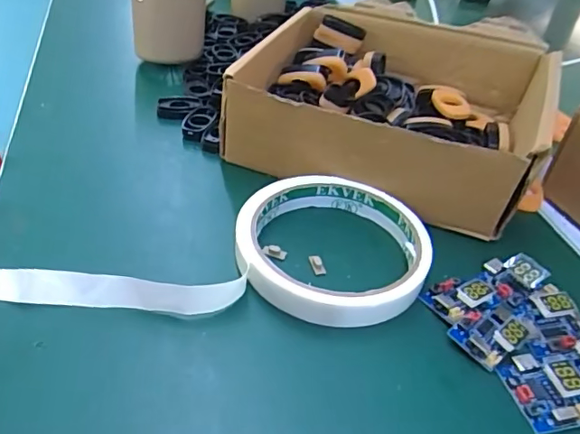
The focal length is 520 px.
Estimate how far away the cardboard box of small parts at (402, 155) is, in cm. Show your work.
Edges: (224, 72), (546, 160)
Physical span ≈ 20.4 cm
Apparent span = √((546 − 224)² + (160 − 72)²) = 334 px
Distance = focal length × physical span / apparent span = 520 × 20.4 / 334 = 31.8 cm
